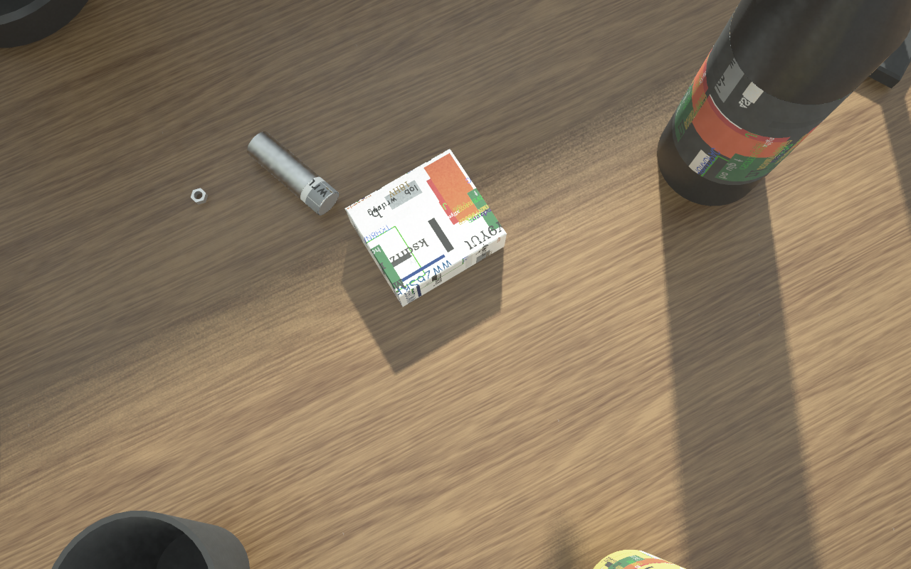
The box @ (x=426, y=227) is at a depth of 49.6 cm.
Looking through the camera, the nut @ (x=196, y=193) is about 53.1 cm away.
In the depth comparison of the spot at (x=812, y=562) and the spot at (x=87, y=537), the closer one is the spot at (x=87, y=537).
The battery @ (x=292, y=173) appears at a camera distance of 51.6 cm.
